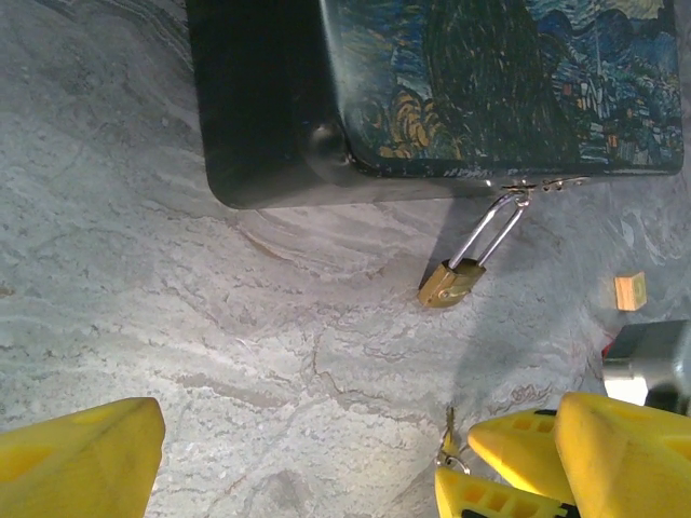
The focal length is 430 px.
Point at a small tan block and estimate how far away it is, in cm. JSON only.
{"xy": [629, 290], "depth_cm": 37.0}
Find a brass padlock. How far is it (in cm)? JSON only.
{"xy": [451, 283], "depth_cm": 21.0}
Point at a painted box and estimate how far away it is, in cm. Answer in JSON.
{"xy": [486, 86], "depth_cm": 12.5}
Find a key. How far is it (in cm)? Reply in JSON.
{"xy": [449, 430], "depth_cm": 23.9}
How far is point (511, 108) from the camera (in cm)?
13.3
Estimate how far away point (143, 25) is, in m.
0.147
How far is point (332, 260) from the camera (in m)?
0.193
